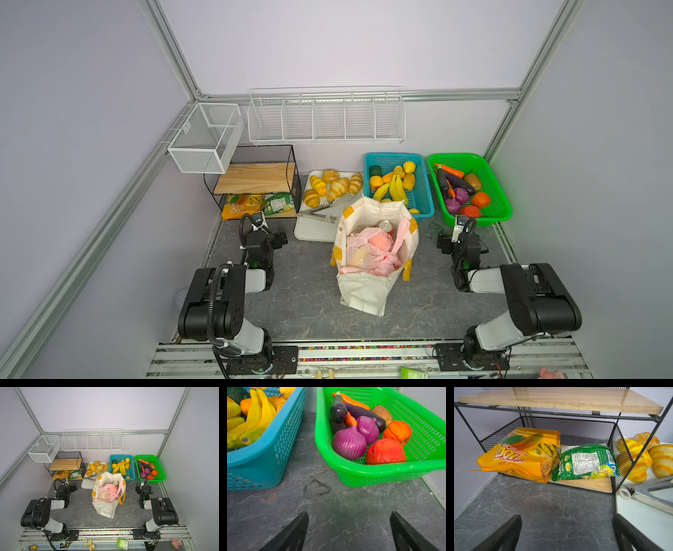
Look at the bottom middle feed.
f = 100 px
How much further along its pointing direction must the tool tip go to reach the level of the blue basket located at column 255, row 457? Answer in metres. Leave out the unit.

0.016

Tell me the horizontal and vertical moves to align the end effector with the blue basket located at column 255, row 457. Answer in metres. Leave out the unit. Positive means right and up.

[-0.081, 0.053]

